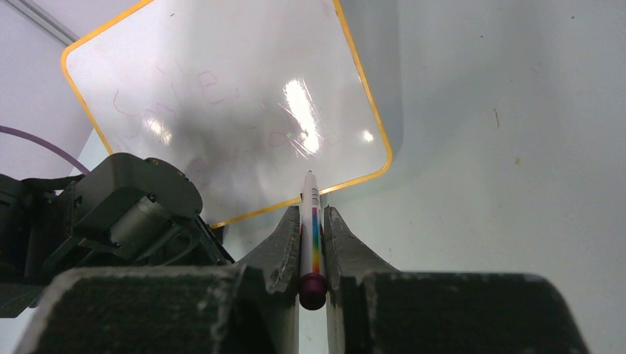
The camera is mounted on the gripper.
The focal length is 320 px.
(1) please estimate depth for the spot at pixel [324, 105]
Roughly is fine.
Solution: Around 0.35 meters.
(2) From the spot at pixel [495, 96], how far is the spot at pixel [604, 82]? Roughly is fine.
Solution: The distance is about 0.10 meters.
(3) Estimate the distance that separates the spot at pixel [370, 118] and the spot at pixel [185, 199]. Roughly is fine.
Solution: They're about 0.21 meters apart.
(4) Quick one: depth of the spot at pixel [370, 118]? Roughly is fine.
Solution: 0.34 meters or so.
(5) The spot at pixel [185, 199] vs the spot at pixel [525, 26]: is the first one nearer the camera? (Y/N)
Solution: Y
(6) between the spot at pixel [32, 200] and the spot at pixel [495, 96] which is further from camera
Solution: The spot at pixel [495, 96] is further away.
